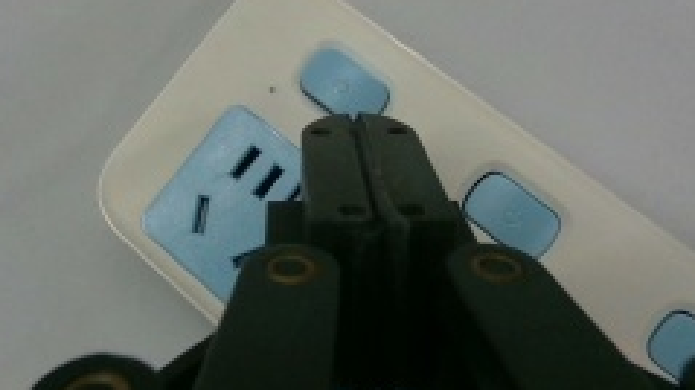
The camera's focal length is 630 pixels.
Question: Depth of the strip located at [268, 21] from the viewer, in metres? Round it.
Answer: Approx. 0.14 m.

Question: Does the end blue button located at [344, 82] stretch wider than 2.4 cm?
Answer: No.

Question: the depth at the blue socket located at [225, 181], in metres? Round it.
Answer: Approx. 0.13 m.

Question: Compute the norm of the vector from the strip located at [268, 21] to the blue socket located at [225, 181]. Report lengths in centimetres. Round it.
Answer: Approx. 4 cm.

